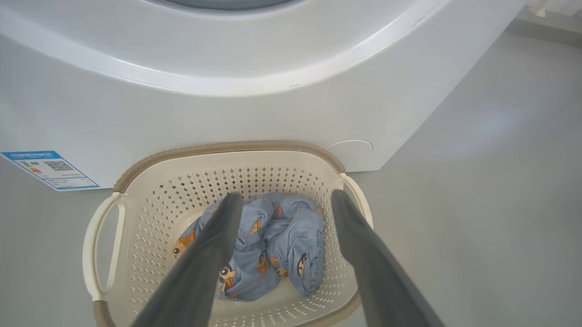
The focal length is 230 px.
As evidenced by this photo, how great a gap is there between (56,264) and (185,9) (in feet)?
1.34

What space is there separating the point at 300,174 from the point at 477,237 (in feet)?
1.25

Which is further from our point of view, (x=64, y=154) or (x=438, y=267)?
(x=438, y=267)

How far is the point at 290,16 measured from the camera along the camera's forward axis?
7.70 inches

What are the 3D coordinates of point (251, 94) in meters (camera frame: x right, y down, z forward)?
(-0.044, -0.075, 0.246)

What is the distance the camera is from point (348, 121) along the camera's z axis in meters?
0.31

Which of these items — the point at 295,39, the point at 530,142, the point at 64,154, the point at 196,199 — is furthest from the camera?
the point at 530,142

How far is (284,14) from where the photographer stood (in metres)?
0.19

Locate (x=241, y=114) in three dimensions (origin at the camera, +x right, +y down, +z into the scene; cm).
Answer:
(-5.9, -5.8, 27.1)

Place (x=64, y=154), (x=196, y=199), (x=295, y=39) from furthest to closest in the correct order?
(x=196, y=199), (x=64, y=154), (x=295, y=39)

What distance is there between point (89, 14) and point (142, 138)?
5.67 inches

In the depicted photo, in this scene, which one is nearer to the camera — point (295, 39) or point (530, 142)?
point (295, 39)

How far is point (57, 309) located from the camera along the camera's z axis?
297 mm

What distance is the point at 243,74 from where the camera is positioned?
0.778 feet

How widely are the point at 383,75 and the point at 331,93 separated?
5.9cm

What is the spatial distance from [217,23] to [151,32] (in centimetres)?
5.6

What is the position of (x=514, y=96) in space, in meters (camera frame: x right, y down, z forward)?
(0.741, -0.222, 0.719)

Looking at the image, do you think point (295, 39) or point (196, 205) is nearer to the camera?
point (295, 39)

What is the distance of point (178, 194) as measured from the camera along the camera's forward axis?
13.69 inches

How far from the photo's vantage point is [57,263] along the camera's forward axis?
0.33 meters

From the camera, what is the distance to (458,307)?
369mm

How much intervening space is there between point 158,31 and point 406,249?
18.62 inches

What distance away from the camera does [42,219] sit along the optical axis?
352 mm
